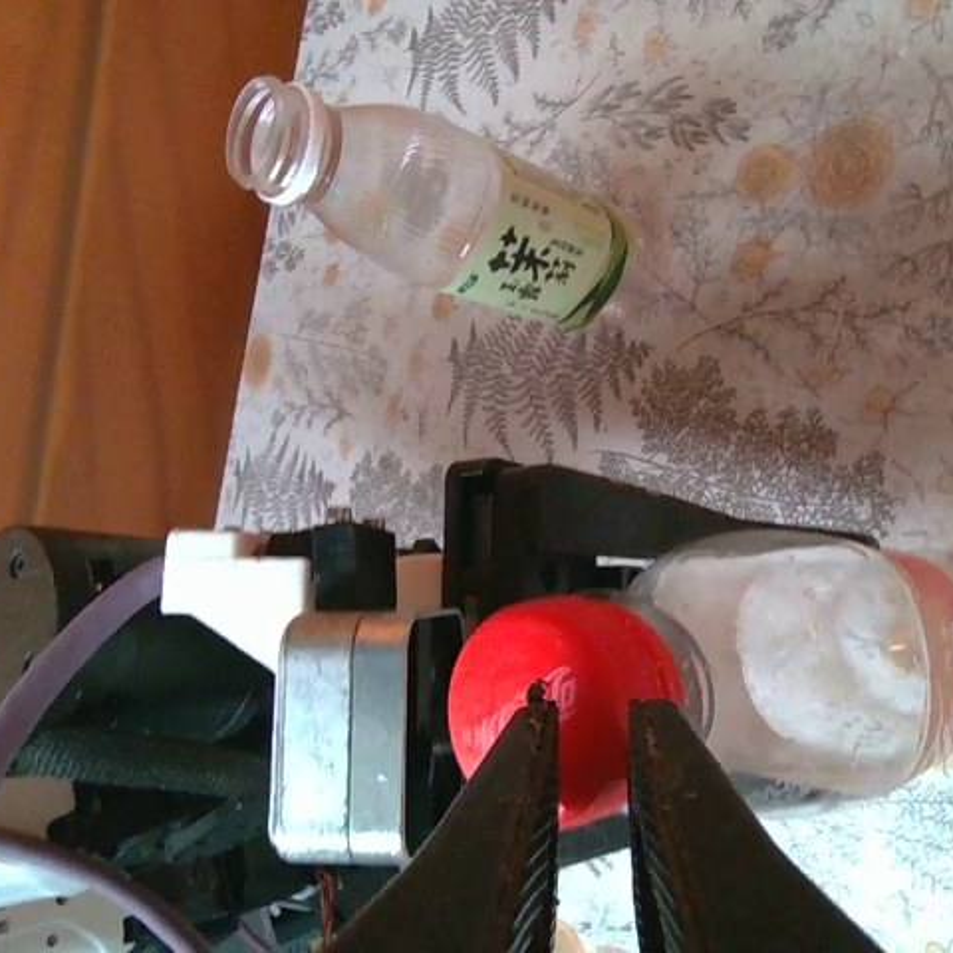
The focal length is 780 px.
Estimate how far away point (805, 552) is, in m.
0.16
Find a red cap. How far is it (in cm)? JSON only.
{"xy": [598, 656], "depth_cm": 9.8}
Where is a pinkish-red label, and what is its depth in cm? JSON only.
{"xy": [950, 624], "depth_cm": 16.7}
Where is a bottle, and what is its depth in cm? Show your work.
Location: (451, 213)
Edge pixels: (395, 272), (464, 129)
Apparent size = √((464 − 395)² + (272 − 129)²) = 159 px
Physical size ≈ 6.1 cm
Distance from the camera = focal length × physical size / apparent size = 780 × 6.1 / 159 = 29.9 cm
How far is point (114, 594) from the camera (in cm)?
14.9
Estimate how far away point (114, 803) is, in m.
0.25
